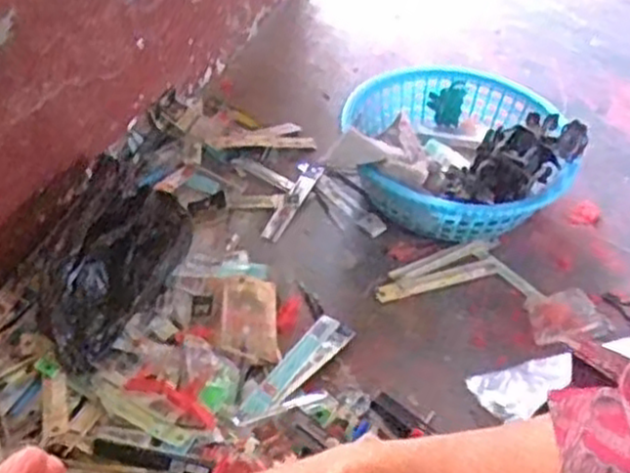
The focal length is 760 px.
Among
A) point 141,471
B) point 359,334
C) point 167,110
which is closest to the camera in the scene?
point 141,471

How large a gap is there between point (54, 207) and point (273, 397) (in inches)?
15.95

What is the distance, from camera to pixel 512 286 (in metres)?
1.023

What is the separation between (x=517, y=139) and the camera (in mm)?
1034

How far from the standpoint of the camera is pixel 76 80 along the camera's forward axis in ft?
3.198

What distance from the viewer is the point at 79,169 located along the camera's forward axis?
3.434ft

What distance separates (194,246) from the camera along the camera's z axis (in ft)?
3.343

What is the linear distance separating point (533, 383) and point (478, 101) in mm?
490

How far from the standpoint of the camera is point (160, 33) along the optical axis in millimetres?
1116

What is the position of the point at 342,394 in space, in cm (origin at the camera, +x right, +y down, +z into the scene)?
(3.2, 18.3, 88.6)

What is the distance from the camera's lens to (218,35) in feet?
4.300

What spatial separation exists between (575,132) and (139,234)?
61.4 centimetres

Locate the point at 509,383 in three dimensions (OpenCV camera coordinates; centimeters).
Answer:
(22.7, 17.2, 89.9)

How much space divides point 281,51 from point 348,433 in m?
0.806

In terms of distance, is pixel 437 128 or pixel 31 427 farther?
pixel 437 128

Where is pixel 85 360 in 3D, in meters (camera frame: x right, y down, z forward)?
(-0.258, 0.139, 0.847)

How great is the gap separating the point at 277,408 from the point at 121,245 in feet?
0.939

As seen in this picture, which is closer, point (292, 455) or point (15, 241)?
point (292, 455)

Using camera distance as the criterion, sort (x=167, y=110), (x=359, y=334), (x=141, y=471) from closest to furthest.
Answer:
(x=141, y=471) → (x=359, y=334) → (x=167, y=110)

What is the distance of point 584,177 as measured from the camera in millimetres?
1223

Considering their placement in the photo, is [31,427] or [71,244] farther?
[71,244]

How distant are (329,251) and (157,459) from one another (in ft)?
1.296

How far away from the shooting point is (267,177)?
115.7 centimetres
